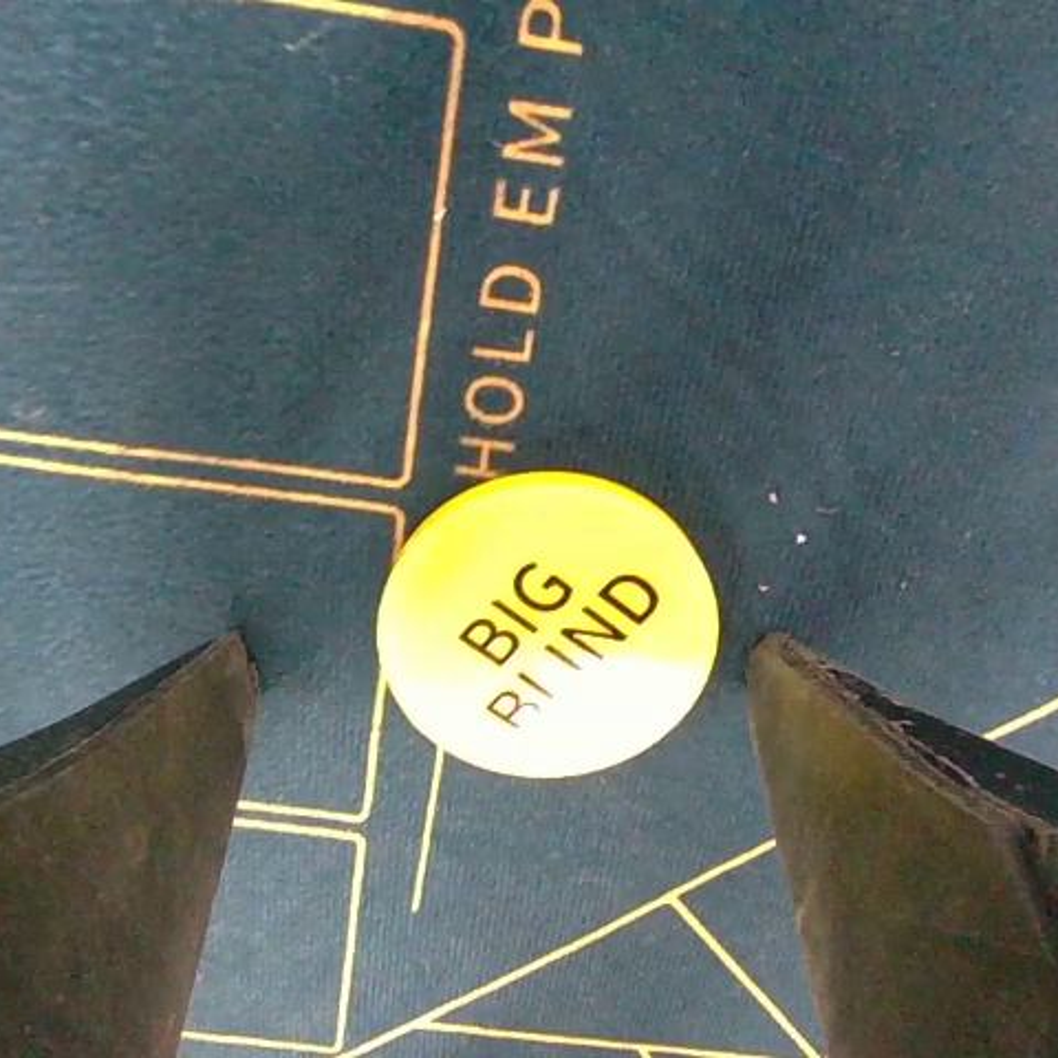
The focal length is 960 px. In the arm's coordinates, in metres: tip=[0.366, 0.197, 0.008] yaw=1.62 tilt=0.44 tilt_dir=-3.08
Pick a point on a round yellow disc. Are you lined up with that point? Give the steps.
Round yellow disc: at (547, 624)
Going straight down, the gripper lands at: (497, 656)
Offset right in the image ≈ 0.007 m
Offset up in the image ≈ 0.009 m
Image right, in the arm's axes = (cos(yaw), sin(yaw)) = (cos(1.62), sin(1.62)) = (-0.049, 0.999)
Image up, in the arm's axes = (-sin(yaw), cos(yaw)) = (-0.999, -0.049)
Move = offset right * image right + offset up * image up = 0.007 * (-0.049, 0.999) + 0.009 * (-0.999, -0.049) = (-0.009, 0.007) m
New position = tip + move = (0.366, 0.197) + (-0.009, 0.007) = (0.357, 0.204) m
Distance to move = sqrt((-0.009)^2 + 0.007^2) = 0.011 m
Lined up (within 0.02 m)? 0.011 < 0.02, so yes
